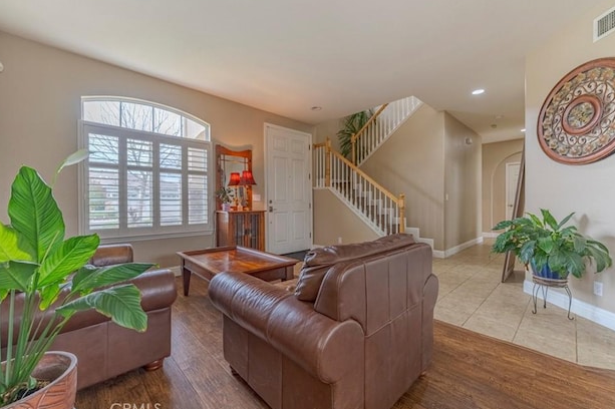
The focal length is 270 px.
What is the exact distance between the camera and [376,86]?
386 centimetres

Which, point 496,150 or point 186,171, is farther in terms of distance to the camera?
point 496,150

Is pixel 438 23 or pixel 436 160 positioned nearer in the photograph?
pixel 438 23

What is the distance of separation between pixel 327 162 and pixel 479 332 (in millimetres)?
4155

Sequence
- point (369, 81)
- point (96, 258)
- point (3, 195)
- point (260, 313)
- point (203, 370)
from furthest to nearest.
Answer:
point (369, 81) → point (3, 195) → point (96, 258) → point (203, 370) → point (260, 313)

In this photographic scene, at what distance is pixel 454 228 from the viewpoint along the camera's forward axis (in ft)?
17.9

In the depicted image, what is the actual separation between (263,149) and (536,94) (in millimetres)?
3864

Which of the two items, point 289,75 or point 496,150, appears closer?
point 289,75

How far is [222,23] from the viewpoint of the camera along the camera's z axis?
251cm

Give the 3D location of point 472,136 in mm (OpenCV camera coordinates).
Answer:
(3772, -1548, 6226)

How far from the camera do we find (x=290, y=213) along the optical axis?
5.46 metres

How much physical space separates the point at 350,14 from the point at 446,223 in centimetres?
407

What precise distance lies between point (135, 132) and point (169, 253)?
1657 millimetres

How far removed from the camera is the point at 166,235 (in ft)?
12.6

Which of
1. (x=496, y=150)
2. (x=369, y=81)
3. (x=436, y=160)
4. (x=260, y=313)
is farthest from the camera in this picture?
(x=496, y=150)

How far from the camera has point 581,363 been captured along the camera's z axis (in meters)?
1.78

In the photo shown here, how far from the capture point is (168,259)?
390 centimetres

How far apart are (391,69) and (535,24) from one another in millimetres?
1369

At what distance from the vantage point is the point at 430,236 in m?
5.26

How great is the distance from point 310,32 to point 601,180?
2.92m

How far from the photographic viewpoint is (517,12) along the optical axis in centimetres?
235

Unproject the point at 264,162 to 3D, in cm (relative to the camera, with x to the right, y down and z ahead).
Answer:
(-78, -75, 500)

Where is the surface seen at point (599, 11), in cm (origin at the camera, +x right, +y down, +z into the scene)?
(250, -165, 231)
